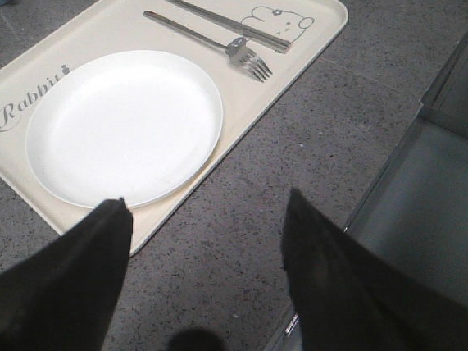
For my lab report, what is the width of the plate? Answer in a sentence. Side to side, the width of the plate is about 18.1 centimeters.
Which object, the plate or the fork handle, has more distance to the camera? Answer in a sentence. From the camera's viewpoint, the farther of the plate and the fork handle is the fork handle.
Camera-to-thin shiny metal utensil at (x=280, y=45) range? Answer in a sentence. The estimated depth of the thin shiny metal utensil at (x=280, y=45) from the camera is 43.8 centimeters.
